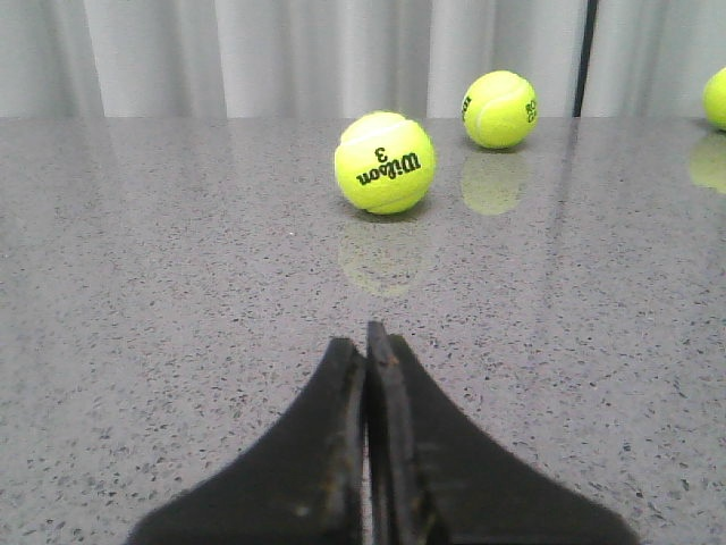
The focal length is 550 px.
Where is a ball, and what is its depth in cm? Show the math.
Location: (385, 164)
Opposite edges: (385, 111), (385, 214)
Apparent size = 214 - 111 = 103 px
True size ~ 6.9 cm
Distance from the camera = focal length * true size / apparent size = 550 * 6.9 / 103 = 36.8 cm
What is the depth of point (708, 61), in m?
0.614
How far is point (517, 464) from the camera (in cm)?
7.2
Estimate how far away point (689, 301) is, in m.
0.282
